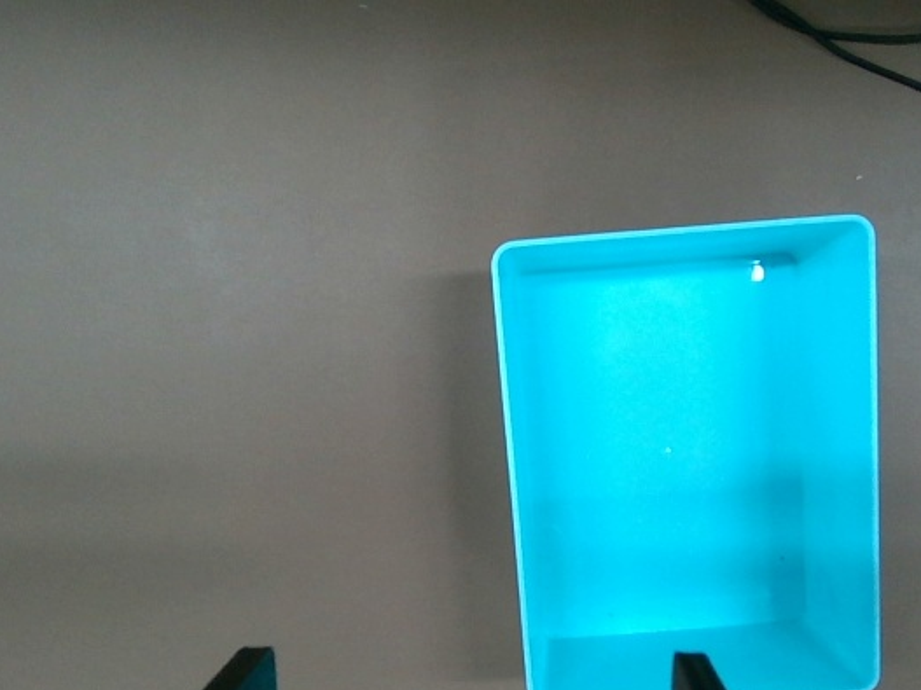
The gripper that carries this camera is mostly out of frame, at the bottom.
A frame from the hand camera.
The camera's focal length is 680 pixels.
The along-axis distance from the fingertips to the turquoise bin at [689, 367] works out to 36.8 cm.
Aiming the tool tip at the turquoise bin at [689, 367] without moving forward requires 14.2 cm right and 6.0 cm up.
